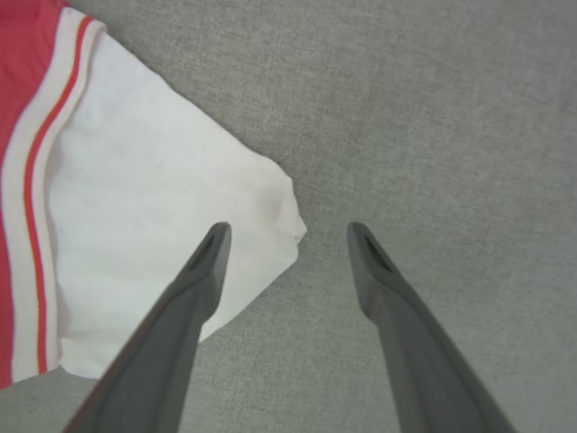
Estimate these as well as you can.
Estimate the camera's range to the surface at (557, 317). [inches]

6.3 inches

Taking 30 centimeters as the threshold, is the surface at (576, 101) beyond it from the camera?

no

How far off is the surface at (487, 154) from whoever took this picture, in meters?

0.138 meters

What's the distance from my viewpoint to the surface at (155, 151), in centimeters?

12.8 centimeters

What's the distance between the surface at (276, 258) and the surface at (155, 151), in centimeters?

7.4 centimeters

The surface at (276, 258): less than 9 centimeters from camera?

no

